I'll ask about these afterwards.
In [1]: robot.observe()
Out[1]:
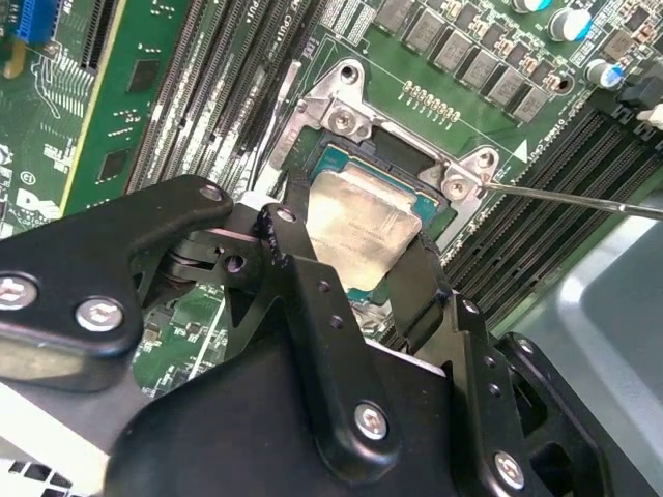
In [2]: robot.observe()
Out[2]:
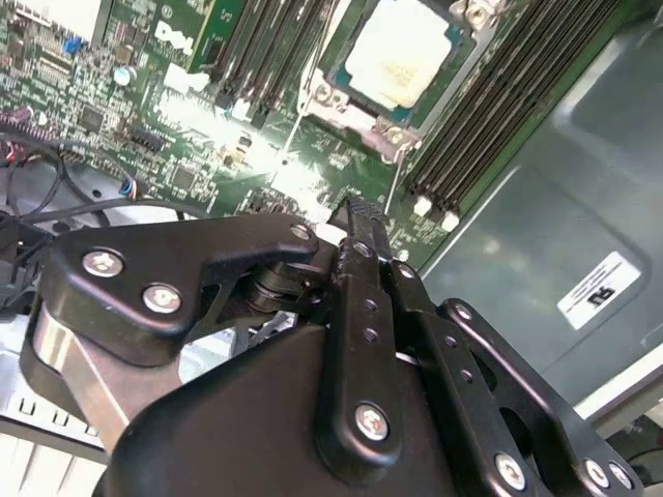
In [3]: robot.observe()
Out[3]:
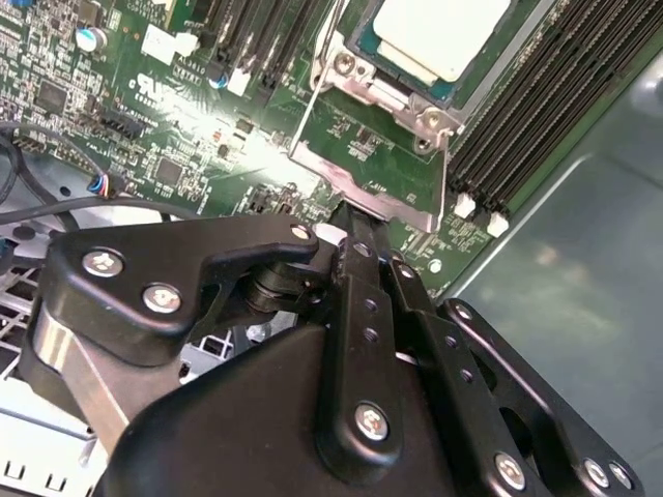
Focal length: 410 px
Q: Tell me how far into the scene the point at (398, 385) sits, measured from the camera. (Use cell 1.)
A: 8.1 cm
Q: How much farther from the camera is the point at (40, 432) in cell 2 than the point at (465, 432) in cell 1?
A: 17.1 cm
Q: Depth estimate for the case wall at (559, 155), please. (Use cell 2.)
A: 20.6 cm
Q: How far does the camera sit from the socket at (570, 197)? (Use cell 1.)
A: 11.0 cm
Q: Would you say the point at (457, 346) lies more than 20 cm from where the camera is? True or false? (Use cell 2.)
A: False
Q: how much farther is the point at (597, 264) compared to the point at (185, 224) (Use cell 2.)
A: 6.7 cm
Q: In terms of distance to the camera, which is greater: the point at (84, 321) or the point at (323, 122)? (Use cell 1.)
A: The point at (323, 122)
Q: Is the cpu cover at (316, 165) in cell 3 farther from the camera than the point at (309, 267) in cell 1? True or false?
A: True
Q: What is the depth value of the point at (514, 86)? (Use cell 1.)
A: 12.4 cm
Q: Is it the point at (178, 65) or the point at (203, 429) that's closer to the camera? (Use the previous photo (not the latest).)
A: The point at (203, 429)
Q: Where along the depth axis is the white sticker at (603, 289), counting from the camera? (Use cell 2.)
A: 15.2 cm
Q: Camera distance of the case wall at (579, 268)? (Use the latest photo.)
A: 19.0 cm
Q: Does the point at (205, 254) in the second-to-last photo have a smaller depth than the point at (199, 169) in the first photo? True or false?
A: True
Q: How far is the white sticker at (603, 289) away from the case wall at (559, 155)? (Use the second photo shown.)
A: 8.4 cm
